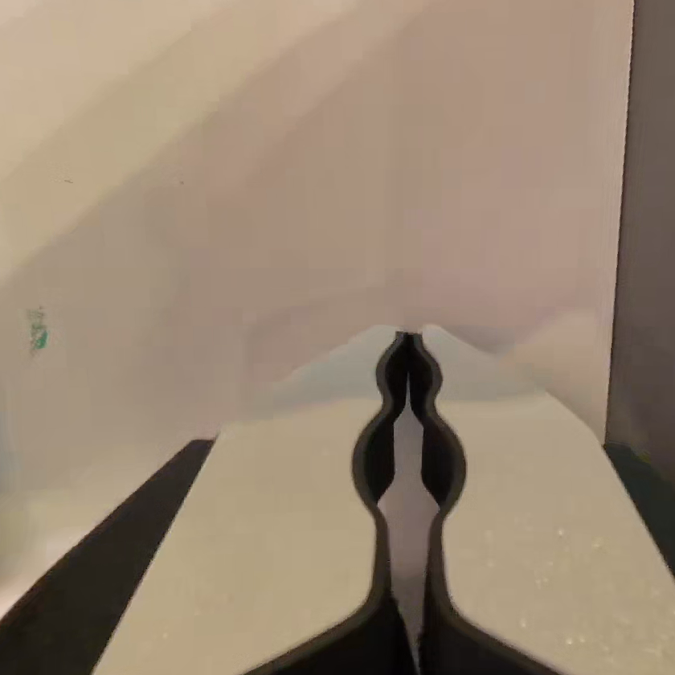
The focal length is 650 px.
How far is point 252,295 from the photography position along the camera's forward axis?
15.4cm

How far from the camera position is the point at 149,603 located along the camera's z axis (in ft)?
0.235

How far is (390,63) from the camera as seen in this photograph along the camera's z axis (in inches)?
6.58

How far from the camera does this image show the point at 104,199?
0.166m

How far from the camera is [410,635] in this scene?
12.9 centimetres

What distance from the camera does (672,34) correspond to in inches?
6.33

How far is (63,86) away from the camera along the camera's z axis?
176mm
